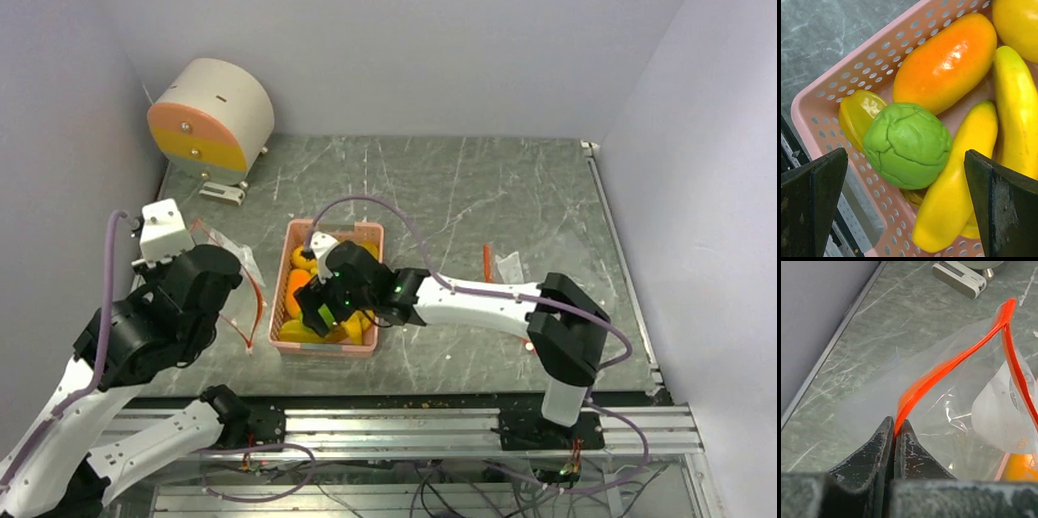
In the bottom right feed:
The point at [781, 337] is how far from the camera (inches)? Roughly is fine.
17 inches
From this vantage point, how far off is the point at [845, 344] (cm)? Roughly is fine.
53 centimeters
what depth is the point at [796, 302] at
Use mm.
436 millimeters
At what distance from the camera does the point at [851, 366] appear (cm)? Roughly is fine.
51 centimeters
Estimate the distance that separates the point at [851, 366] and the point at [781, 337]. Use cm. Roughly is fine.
12 centimeters
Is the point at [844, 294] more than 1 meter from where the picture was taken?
nope
